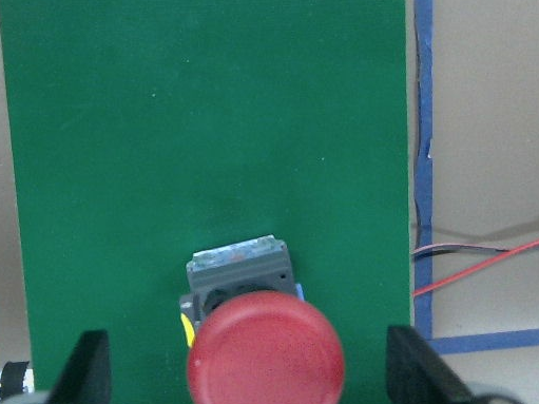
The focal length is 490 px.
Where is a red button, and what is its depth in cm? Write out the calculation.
Position in the image: (266, 354)
Endpoints: (189, 354), (342, 354)
Span in pixels = 342 - 189 = 153 px
Real span ≈ 4.8 cm
Depth = focal length · real span / span in pixels = 490 · 4.8 / 153 = 15.4 cm
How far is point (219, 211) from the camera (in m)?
0.19
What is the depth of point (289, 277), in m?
0.17
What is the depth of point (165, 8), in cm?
17.8
